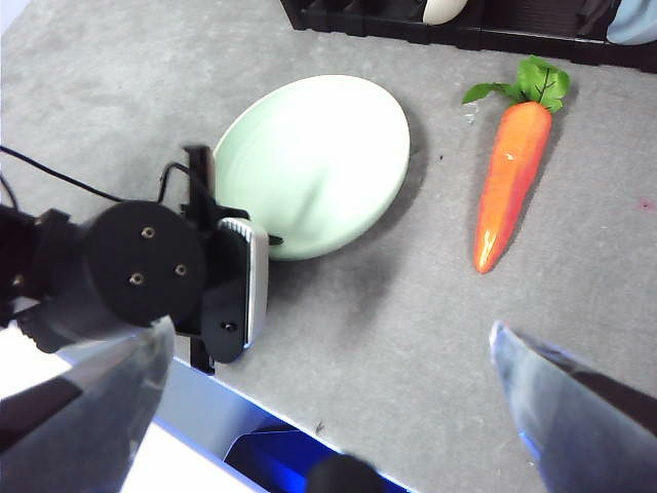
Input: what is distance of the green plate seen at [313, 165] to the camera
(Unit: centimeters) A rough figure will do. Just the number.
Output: 45
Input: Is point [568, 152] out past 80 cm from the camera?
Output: no
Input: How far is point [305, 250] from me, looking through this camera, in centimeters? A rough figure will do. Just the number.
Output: 40
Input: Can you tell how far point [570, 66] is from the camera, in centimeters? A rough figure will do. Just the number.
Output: 41
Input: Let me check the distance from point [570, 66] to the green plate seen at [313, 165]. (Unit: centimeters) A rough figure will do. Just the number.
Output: 24
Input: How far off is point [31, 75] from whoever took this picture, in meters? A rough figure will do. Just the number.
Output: 0.68
